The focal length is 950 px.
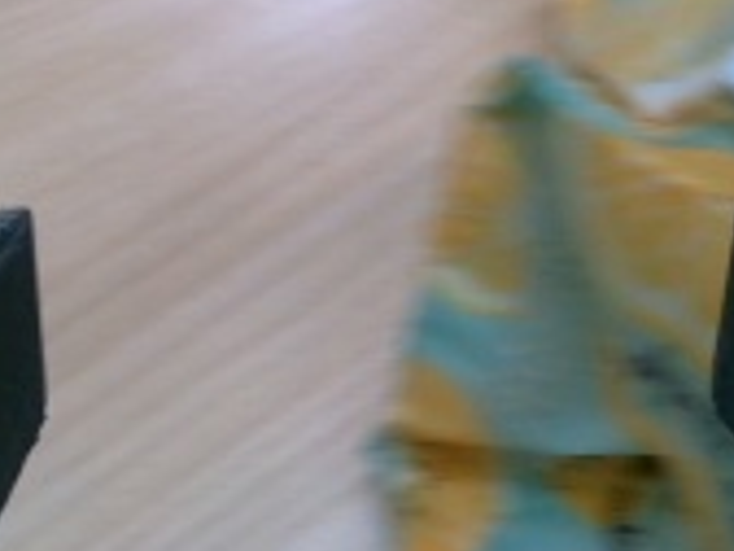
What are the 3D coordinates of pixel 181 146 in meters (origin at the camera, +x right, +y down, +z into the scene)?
(-0.045, -0.031, 0.224)

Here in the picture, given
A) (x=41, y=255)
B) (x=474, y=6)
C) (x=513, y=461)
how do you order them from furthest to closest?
(x=474, y=6) > (x=41, y=255) > (x=513, y=461)

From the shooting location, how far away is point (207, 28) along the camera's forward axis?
246mm

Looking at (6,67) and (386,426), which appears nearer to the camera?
(386,426)

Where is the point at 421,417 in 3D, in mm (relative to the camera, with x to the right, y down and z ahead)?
(10, 26, 178)

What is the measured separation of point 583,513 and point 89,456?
0.09m

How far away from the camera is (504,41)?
23.9 cm

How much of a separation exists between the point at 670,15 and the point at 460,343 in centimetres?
10.2

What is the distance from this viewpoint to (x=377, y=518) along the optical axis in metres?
0.17

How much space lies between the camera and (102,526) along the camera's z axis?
174 millimetres

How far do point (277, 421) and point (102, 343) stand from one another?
4.2cm

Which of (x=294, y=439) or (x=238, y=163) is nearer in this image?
(x=294, y=439)

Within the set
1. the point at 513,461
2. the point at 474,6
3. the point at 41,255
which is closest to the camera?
the point at 513,461

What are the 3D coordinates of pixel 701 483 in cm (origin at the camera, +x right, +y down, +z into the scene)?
(5.4, 3.3, 16.2)

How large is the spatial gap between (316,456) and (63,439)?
50 mm

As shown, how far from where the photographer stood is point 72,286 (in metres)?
0.20

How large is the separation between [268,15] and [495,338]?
11.7 centimetres

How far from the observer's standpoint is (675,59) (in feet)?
0.71

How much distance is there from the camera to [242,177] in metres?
0.22

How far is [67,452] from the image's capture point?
0.598ft

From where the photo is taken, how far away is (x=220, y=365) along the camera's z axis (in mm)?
192

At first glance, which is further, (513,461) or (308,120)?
(308,120)

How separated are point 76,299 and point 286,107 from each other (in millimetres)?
69
